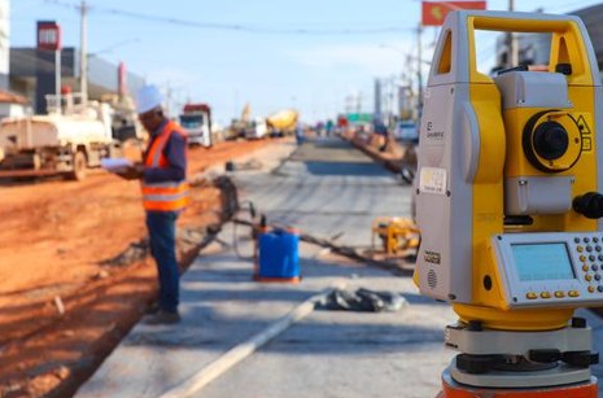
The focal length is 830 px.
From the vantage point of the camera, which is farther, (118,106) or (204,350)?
(118,106)

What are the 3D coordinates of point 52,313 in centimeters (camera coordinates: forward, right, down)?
(824, -249, 114)

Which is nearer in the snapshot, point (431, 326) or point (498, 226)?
point (498, 226)

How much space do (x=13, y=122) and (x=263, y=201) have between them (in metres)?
9.68

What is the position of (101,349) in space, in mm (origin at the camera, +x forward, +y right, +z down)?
(6568, -1587, 1195)

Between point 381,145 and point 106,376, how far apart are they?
40060 mm

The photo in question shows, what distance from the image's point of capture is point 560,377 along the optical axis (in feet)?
7.03

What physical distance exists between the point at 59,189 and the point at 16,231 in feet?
21.5

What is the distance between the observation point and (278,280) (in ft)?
27.6

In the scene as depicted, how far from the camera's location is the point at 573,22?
2.39 metres

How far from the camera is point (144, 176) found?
247 inches

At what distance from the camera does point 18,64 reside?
245 feet

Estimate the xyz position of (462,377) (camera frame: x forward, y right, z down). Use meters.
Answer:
(2.17, 0.41, 0.45)

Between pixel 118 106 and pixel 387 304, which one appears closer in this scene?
pixel 387 304

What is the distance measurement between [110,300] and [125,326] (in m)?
1.09

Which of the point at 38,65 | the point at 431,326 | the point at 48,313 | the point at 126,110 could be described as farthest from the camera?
the point at 38,65

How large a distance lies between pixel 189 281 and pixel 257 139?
193 feet

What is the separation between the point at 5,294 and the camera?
9.42 meters

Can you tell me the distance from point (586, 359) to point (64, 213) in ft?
52.6

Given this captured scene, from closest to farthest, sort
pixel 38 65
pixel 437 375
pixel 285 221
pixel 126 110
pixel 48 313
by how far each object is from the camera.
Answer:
pixel 437 375 → pixel 48 313 → pixel 285 221 → pixel 126 110 → pixel 38 65

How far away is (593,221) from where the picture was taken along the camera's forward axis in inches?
90.3

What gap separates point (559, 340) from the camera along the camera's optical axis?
7.20 feet

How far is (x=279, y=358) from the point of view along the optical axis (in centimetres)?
565
